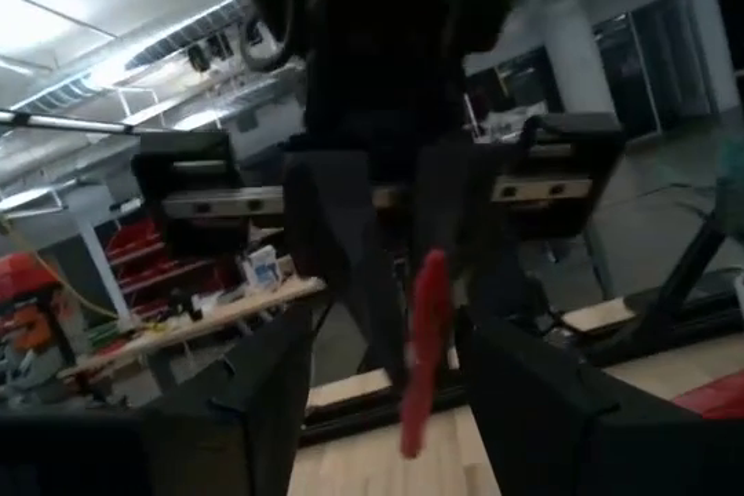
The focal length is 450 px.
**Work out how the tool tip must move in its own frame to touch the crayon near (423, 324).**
0.7 cm right, 0.1 cm up, 0.1 cm forward

